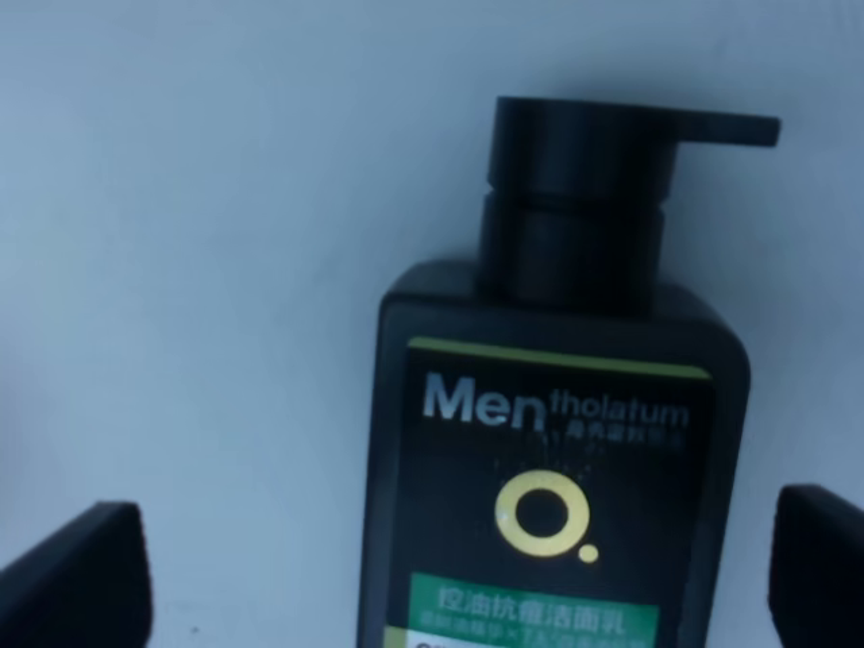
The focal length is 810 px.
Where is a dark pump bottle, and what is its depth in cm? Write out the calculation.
Position in the image: (559, 404)
Opposite edges: (377, 365), (745, 399)
Size in the image = sqrt((745 - 377)^2 + (399 - 365)^2) = 370 px
Real size: about 6.5 cm
Distance = focal length * real size / size in the image = 810 * 6.5 / 370 = 14.2 cm
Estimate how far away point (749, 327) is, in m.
0.18
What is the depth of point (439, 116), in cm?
17.7
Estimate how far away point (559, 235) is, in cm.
14.8
